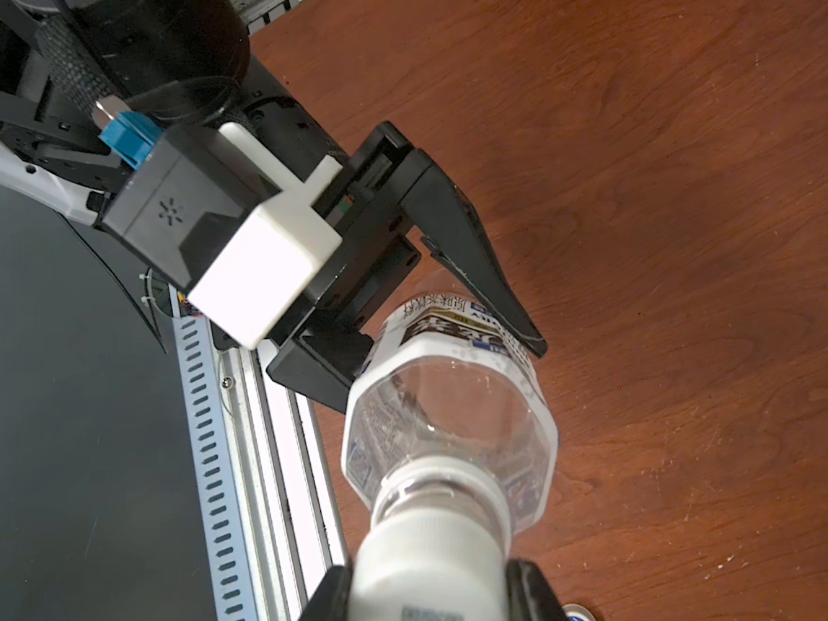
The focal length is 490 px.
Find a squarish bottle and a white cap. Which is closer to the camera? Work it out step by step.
Squarish bottle: at (433, 356), depth ≈ 13.6 cm
White cap: at (428, 597), depth ≈ 8.4 cm
Compare the depths: 8.4 < 13.6
Answer: white cap
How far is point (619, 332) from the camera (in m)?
0.373
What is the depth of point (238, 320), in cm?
12.4
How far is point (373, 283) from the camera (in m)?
0.231
